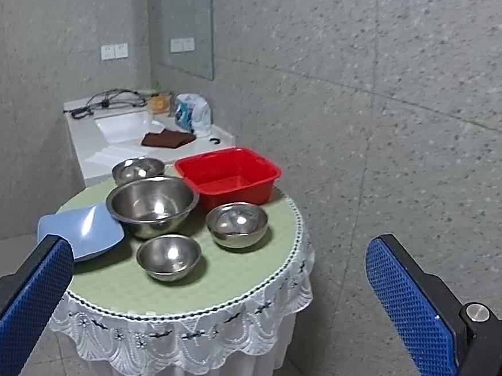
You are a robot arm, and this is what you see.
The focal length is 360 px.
**Question:** Is the shiny steel bowl @ (236, 224)'s width under 6 centimeters? Yes or no?
**Answer:** No

**Question:** hey which is further back, the shiny steel bowl @ (236, 224) or the red plastic basin @ (226, 175)
**Answer:** red plastic basin

**Question:** Depth of the blue plate @ (89, 230) from the viewer? [centimetres] Just the number.
**Answer:** 69.6

